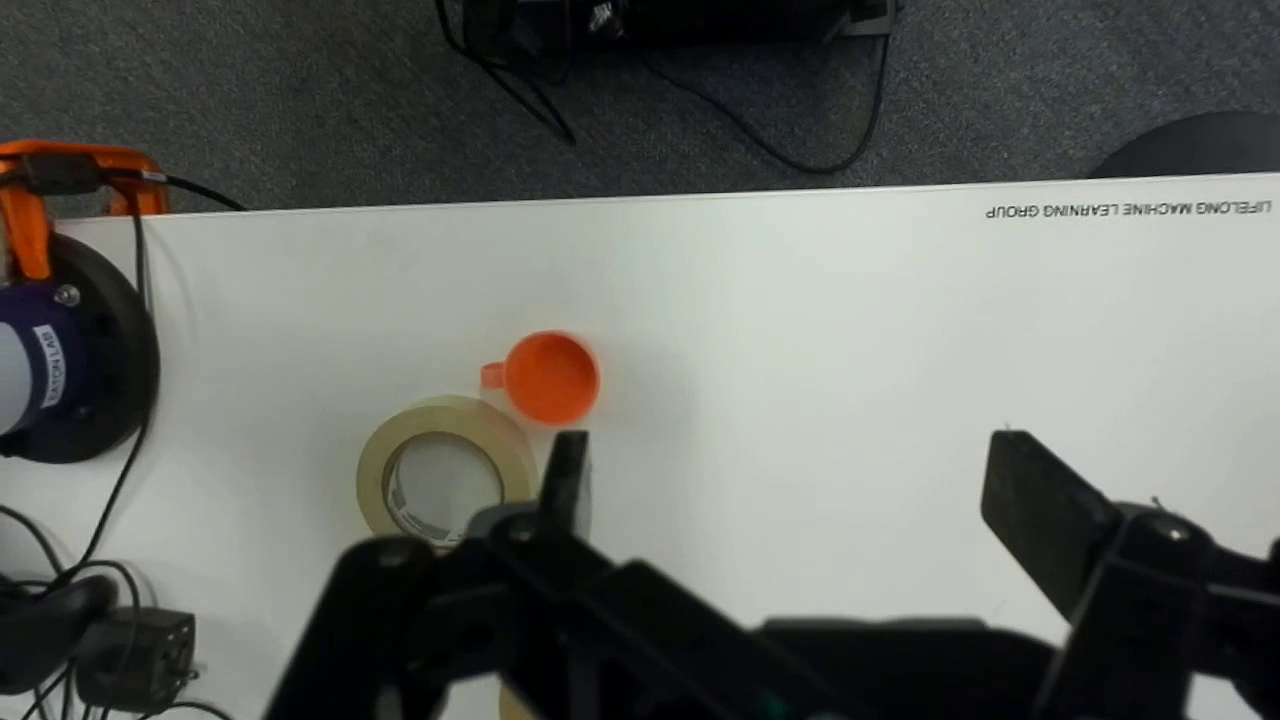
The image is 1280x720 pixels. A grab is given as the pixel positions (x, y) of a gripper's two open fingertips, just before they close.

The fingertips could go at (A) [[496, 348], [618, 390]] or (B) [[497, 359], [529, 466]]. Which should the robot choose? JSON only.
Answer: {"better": "A", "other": "slips"}

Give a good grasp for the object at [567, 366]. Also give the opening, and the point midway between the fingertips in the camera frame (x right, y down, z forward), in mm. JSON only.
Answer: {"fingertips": [[509, 328], [605, 411]], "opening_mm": 81, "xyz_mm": [-54, 6, 469]}

